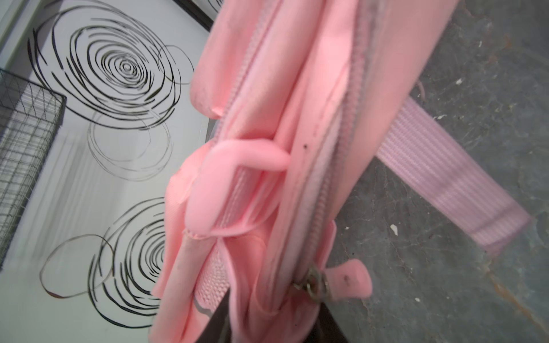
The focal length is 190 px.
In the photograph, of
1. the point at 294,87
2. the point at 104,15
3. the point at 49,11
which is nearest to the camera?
the point at 294,87

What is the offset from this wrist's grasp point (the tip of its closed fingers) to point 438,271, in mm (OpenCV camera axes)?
(163, 37, 92)

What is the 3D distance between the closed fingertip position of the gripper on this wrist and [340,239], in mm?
190

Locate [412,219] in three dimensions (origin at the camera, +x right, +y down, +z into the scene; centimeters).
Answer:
(15.4, 4.6, 21.0)

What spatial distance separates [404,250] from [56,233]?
64.0 cm

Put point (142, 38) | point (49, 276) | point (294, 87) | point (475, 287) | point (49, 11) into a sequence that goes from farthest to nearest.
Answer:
point (142, 38)
point (49, 11)
point (49, 276)
point (475, 287)
point (294, 87)

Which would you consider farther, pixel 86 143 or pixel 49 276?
pixel 86 143

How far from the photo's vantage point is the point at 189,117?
0.644 m

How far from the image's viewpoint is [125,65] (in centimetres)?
53.4

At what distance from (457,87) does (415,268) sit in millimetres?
190

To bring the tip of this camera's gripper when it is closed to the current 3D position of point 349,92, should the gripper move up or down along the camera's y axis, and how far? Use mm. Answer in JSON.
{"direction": "up", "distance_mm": 71}

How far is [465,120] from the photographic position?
0.655 ft

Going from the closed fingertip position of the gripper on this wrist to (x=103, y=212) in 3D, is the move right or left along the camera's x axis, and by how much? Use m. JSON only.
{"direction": "left", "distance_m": 0.413}

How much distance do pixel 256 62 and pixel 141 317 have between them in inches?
26.11

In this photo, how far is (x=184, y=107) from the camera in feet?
2.088

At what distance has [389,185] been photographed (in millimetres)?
233

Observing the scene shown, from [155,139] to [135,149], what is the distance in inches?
2.31

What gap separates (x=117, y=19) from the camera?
53.1 cm

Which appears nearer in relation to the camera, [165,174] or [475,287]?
[475,287]

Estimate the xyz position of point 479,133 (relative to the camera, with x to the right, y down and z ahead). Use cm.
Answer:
(20.6, -3.8, 19.0)

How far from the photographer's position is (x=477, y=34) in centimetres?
21.0

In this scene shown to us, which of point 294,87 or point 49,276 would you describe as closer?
point 294,87

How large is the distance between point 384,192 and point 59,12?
2.516 ft

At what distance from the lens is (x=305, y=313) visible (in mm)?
67

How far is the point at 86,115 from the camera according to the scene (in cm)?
46.4

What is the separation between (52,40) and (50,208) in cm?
35.4

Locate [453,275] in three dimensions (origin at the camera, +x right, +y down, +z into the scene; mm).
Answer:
(170, 88, 178)
